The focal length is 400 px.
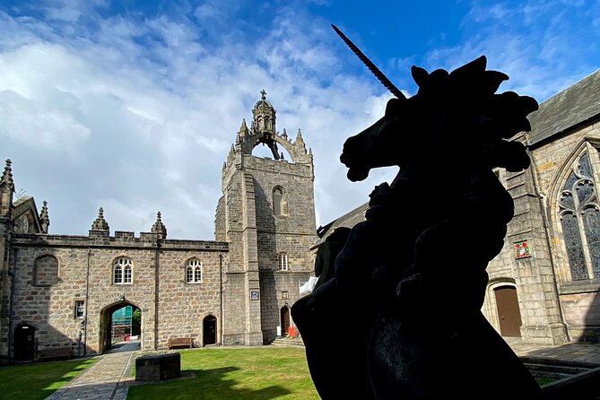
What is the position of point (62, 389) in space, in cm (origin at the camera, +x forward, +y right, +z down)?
(1194, -713, 569)

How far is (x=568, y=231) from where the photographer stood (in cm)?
1486

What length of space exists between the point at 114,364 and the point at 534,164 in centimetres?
2059

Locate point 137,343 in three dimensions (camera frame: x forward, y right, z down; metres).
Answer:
(38.41, -15.67, 13.81)

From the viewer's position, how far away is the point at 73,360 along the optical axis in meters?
23.1

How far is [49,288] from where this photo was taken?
25.2 meters

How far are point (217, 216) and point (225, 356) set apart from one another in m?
19.5

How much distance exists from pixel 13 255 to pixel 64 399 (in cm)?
1849

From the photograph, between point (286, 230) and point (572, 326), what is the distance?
22818 millimetres

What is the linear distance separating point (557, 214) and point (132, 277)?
995 inches

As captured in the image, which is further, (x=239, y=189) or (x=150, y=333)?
(x=239, y=189)

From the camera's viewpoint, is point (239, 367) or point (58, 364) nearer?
point (239, 367)

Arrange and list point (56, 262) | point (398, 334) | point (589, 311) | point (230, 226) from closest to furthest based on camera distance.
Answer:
point (398, 334) → point (589, 311) → point (56, 262) → point (230, 226)

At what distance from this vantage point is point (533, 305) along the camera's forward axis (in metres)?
13.6

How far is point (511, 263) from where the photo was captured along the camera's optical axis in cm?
1537

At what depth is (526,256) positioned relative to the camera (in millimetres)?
14133

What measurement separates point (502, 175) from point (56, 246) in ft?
86.1

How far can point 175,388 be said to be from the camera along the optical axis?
35.7 ft

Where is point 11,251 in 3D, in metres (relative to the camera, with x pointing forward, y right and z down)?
(24.48, -17.77, 3.17)

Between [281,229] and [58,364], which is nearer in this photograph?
[58,364]

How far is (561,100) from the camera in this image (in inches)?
728

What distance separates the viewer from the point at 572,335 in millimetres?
13430

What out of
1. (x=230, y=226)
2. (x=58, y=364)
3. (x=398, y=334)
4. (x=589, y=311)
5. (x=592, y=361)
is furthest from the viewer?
(x=230, y=226)
